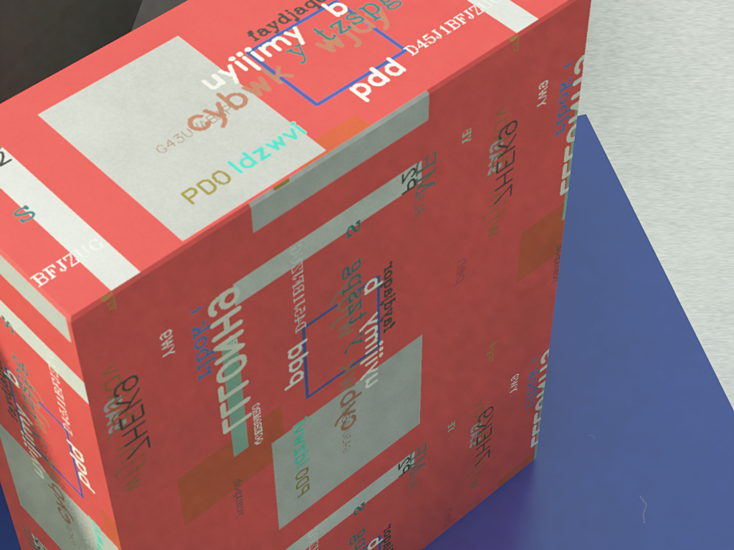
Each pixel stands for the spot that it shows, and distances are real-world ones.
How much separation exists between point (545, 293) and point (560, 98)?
0.08 metres

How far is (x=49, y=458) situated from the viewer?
0.40m

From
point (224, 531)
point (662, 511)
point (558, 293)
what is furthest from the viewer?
point (558, 293)

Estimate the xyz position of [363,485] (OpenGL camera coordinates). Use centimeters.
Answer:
(-0.1, -6.0, -46.6)

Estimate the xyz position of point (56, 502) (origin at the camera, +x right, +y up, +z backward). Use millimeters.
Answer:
(-79, -58, -418)

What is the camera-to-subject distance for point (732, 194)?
1.92 meters

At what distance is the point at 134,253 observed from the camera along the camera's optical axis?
1.119ft

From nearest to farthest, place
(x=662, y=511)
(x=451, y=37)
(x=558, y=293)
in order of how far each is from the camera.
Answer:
(x=451, y=37) < (x=662, y=511) < (x=558, y=293)

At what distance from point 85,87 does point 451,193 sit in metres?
0.09

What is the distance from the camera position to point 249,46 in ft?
1.26

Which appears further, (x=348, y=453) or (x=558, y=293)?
(x=558, y=293)

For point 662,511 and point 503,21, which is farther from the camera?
point 662,511

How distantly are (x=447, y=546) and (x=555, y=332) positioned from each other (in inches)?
3.84

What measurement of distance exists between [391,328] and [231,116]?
0.274 ft

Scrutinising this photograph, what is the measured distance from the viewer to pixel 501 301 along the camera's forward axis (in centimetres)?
46.1

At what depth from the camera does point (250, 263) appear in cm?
36.3

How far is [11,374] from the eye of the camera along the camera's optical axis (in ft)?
1.27

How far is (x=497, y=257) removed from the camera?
44.4 cm

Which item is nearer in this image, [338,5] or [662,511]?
[338,5]

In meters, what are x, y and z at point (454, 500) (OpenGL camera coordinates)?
(0.028, -0.072, -0.518)

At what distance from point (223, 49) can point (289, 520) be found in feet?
0.45

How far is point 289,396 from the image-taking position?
1.338ft

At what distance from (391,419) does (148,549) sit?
8.4 centimetres
